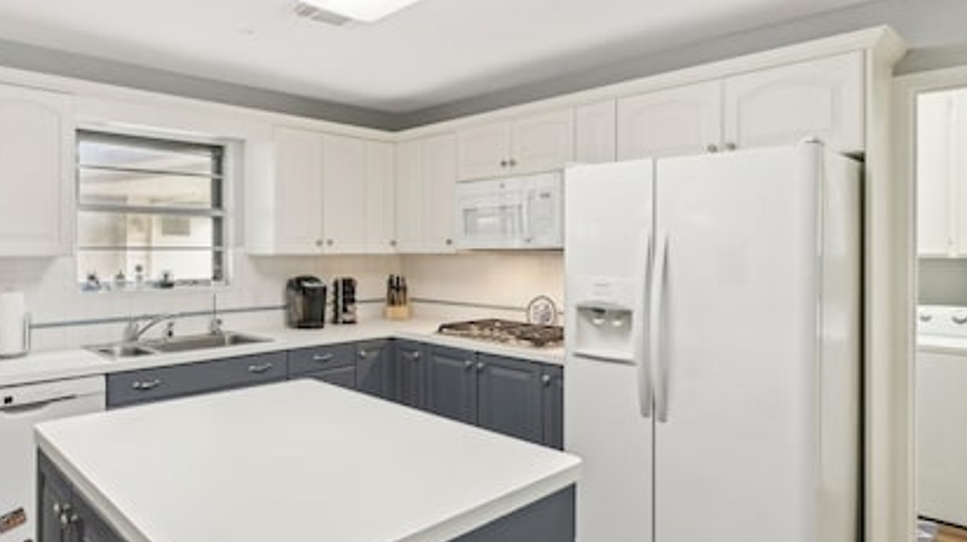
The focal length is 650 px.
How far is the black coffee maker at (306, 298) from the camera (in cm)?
406.6
